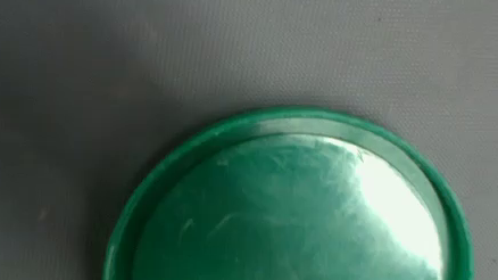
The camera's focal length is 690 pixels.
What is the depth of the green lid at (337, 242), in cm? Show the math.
Physical size ~ 8.7 cm
Endpoints: (104, 264), (467, 230)
Size in the image = sqrt((467 - 104)**2 + (264 - 230)**2) = 365 px
Depth = focal length * physical size / size in the image = 690 * 8.7 / 365 = 16.4 cm
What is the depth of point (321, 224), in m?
0.166
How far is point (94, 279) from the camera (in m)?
0.169
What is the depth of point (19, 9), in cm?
14.5
